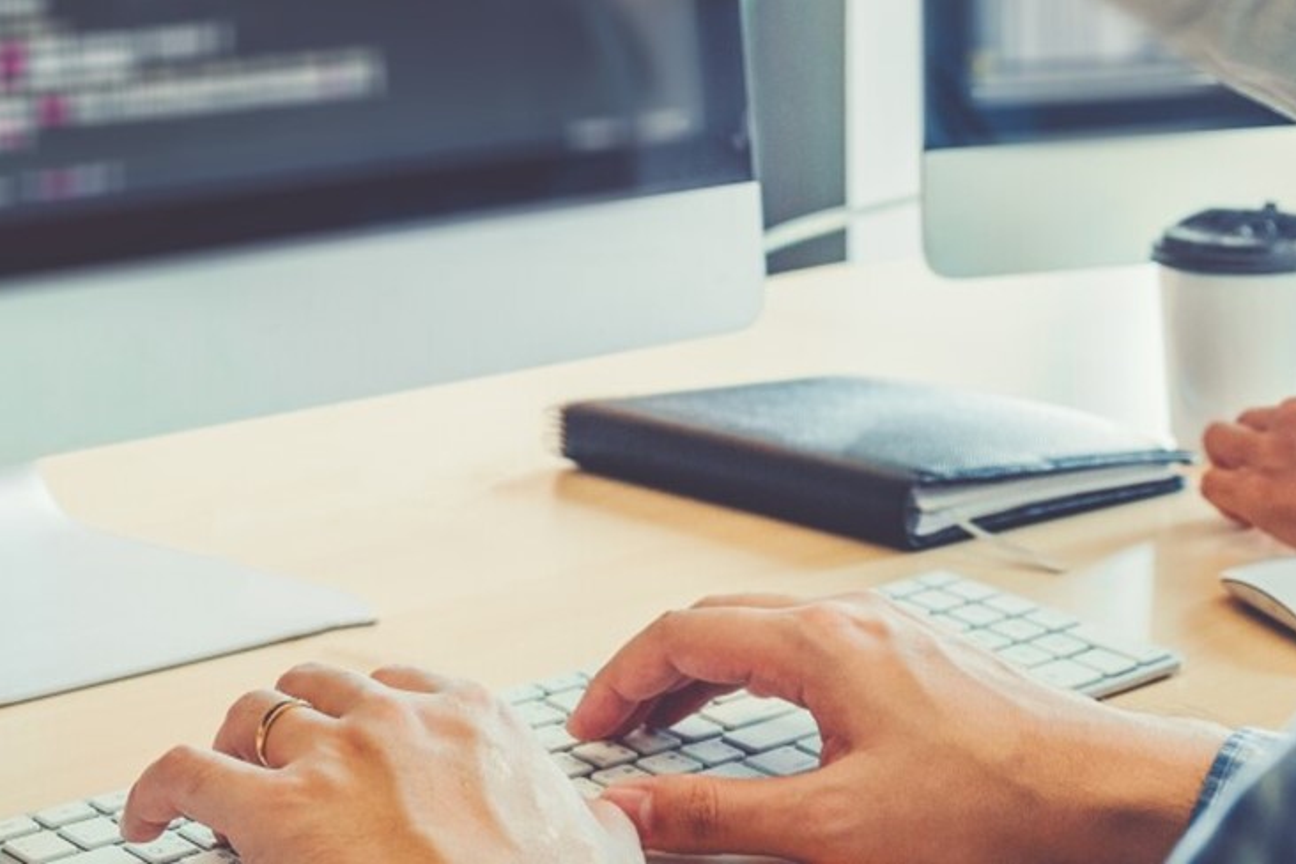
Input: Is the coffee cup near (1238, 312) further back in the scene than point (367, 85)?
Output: Yep.
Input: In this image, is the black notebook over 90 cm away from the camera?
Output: Yep.
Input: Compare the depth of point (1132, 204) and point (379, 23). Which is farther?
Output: point (1132, 204)
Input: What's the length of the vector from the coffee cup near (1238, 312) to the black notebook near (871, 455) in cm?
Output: 21
